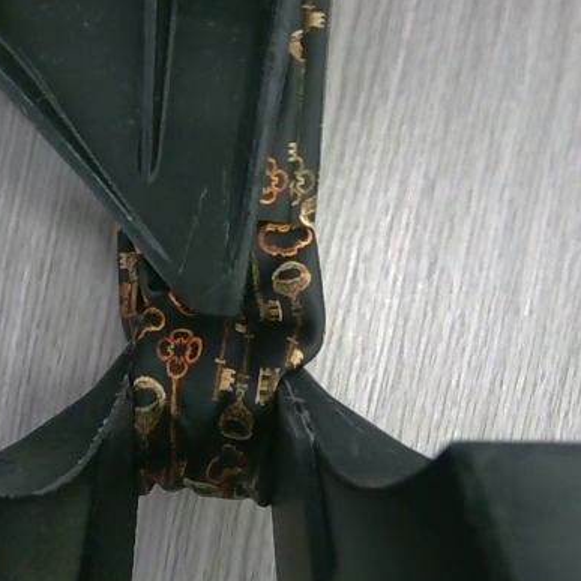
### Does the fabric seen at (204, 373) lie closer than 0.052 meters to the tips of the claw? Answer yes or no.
yes

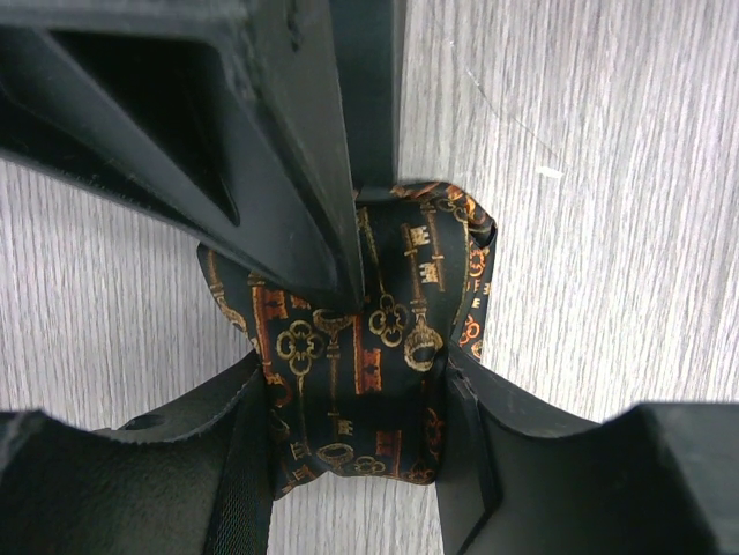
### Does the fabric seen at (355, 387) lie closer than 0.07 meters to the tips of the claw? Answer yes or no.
yes

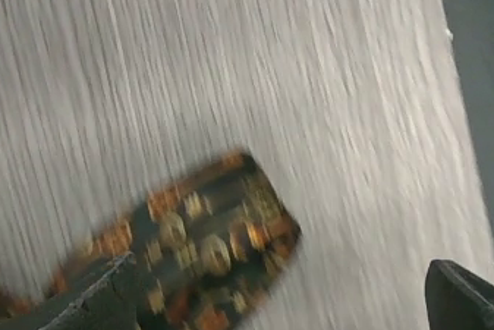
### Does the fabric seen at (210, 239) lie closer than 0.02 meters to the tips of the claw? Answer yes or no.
no

